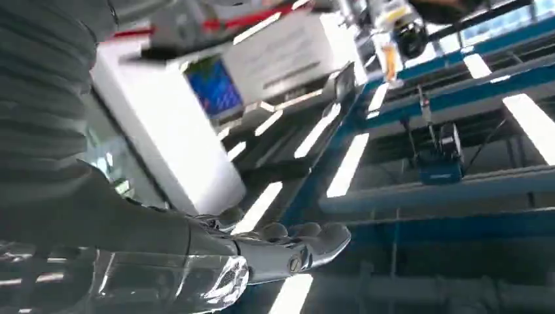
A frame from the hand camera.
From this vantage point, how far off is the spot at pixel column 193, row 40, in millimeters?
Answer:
1312 millimeters
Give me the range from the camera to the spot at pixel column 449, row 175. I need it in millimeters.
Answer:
1864 millimeters
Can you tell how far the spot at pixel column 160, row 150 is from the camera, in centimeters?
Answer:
319.8 centimeters
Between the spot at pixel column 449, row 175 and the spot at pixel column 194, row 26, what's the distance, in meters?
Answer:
1.783 meters
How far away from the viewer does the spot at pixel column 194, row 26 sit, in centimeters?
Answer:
132.4 centimeters
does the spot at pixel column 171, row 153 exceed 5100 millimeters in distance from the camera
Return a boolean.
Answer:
false
